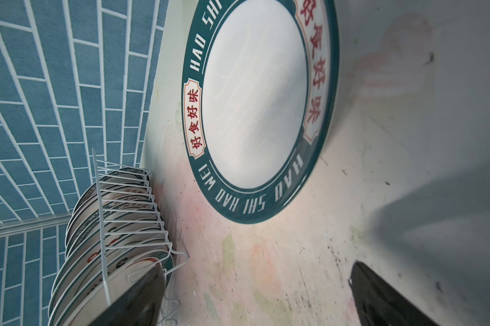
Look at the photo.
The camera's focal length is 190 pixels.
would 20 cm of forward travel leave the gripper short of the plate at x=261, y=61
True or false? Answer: False.
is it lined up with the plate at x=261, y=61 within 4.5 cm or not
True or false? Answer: False.
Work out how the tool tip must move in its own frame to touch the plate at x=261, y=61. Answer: 0.7 cm right; 8.8 cm up; 11.8 cm forward.
